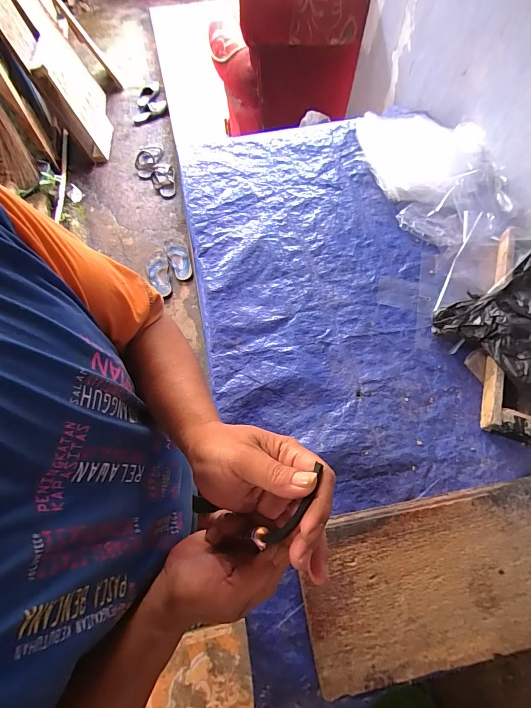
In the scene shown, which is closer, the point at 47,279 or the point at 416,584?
the point at 47,279

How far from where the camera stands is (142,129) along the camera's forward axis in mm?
2113

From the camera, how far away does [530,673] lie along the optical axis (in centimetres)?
92.8

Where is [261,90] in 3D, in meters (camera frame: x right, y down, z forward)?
(-0.015, -1.024, 1.354)

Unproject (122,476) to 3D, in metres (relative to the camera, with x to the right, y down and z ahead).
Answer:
(-0.127, 0.109, 0.310)

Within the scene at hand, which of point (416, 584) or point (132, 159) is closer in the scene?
point (416, 584)

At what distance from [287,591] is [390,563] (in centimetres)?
14.0

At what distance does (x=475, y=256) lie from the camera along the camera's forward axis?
0.687m

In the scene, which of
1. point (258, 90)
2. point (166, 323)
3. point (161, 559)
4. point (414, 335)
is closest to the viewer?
point (161, 559)

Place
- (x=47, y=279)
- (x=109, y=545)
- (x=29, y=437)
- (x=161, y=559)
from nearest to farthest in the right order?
1. (x=29, y=437)
2. (x=47, y=279)
3. (x=109, y=545)
4. (x=161, y=559)

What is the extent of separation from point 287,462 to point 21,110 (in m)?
2.107

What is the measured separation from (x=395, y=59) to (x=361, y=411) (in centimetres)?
120.4

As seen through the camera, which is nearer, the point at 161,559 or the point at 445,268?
the point at 161,559

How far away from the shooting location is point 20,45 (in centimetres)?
148.2

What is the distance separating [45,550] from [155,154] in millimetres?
2254

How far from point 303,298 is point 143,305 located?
13.69 inches

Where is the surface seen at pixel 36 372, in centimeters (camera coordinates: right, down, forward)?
(-14.8, 1.2, 22.5)

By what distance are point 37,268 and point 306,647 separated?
511mm

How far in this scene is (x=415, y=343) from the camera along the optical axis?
2.050 ft

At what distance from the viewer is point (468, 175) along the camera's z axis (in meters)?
0.766

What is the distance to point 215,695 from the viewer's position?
1.028 meters

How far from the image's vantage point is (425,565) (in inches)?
17.91

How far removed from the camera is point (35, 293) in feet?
0.797
